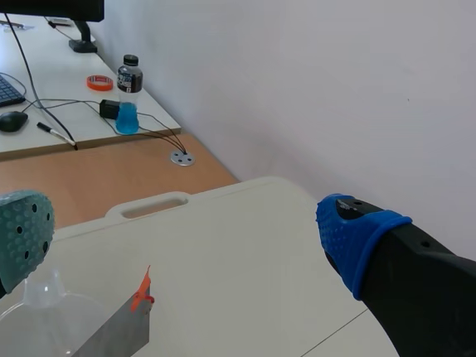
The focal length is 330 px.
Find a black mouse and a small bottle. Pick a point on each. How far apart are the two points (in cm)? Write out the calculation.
Black mouse: pixel (10, 122), depth ≈ 85.0 cm
Small bottle: pixel (130, 74), depth ≈ 85.1 cm
Offset in the image plane ≈ 34.3 cm
Depth offset = 85.1 − 85.0 = 0.1 cm
Total distance = √(offset in the image plane² + depth offset²) = √(34.3² + 0.1²) = 34.3 cm
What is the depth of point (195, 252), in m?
0.426
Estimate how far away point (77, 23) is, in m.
1.317
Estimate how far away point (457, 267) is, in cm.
6.3
